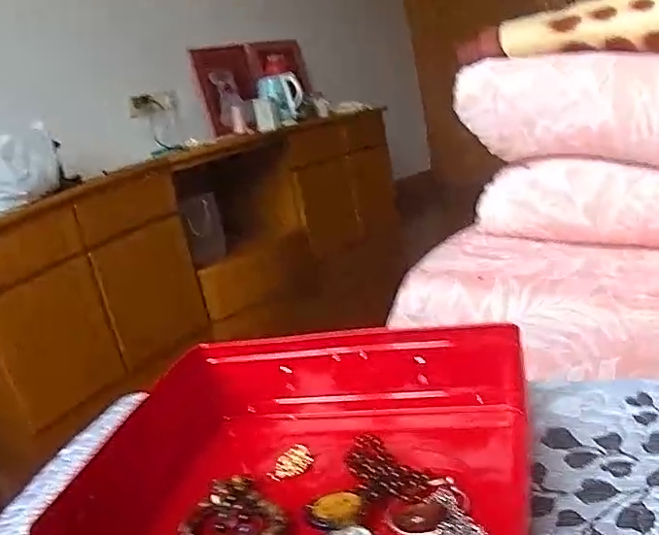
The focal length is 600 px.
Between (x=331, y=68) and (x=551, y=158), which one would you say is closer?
(x=551, y=158)

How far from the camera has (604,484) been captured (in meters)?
0.306

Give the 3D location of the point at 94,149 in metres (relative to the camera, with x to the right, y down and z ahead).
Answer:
(-0.914, -0.513, 2.223)

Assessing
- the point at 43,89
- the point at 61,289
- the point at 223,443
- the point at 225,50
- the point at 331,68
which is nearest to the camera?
the point at 223,443

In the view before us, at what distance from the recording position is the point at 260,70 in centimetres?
295.7

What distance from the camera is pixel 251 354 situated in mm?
451

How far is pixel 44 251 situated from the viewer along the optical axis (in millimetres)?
1581

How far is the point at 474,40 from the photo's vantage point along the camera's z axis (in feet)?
3.325

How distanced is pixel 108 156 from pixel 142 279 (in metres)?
0.713

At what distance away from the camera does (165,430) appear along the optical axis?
39.8 centimetres

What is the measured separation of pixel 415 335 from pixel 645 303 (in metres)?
0.458

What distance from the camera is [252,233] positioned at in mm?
2502

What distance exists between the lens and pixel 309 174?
2.542 metres

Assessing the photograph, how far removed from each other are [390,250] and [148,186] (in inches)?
47.65

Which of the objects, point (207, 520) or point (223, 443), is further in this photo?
point (223, 443)

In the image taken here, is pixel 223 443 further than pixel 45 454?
No

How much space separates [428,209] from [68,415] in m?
2.426

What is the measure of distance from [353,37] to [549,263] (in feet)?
10.241

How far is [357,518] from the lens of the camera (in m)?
0.310

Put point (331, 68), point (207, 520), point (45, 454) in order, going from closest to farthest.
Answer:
point (207, 520), point (45, 454), point (331, 68)

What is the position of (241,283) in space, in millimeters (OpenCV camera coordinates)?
(-317, 50, 2164)

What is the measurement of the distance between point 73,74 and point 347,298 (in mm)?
1408

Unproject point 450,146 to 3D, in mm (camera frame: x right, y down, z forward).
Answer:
(843, -905, 4220)
